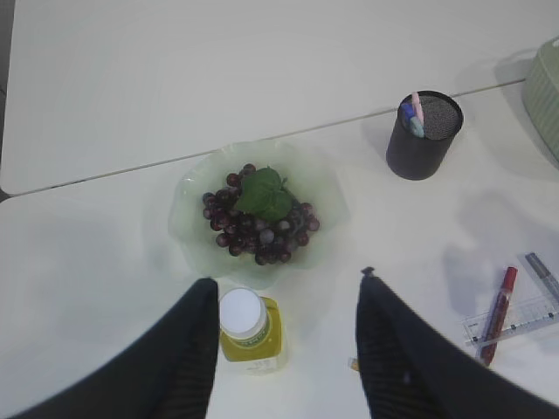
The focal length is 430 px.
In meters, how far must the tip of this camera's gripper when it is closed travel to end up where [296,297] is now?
0.453

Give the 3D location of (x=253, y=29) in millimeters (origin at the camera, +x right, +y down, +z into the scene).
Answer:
(-49, -309, 801)

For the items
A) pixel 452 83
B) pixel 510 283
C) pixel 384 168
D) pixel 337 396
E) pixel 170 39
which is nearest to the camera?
pixel 337 396

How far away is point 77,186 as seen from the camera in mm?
662

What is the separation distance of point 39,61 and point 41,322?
486 mm

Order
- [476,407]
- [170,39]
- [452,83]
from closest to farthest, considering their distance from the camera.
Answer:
[476,407], [452,83], [170,39]

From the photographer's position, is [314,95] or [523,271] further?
[314,95]

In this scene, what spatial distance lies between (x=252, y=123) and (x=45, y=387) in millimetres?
459

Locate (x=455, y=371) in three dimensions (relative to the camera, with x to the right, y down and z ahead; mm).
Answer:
(30, 30, 74)

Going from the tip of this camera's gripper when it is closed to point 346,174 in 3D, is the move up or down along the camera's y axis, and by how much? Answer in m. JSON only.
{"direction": "up", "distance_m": 0.064}

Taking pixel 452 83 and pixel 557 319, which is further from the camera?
pixel 452 83

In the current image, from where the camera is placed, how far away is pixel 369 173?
0.643m

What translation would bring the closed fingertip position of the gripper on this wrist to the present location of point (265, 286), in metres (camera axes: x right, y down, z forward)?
(-0.021, 0.085, 0.428)

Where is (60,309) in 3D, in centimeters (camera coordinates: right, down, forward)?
(-29.0, 15.1, 57.3)

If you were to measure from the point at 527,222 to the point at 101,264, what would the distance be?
1.927ft

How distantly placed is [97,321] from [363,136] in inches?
18.22

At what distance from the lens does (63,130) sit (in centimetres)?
71.4

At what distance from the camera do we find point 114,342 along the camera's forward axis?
0.549 m

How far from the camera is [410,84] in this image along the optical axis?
71.9cm

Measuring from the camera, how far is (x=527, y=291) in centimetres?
54.8

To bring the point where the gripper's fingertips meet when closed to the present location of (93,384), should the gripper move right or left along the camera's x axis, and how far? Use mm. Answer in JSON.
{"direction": "left", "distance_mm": 33}

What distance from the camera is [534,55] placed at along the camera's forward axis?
731mm

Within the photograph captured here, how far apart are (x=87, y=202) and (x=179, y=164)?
0.146 metres

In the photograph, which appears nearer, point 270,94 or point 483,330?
point 483,330

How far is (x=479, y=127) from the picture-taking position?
0.669m

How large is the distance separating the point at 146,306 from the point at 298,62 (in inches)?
18.61

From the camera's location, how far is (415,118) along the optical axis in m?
0.540
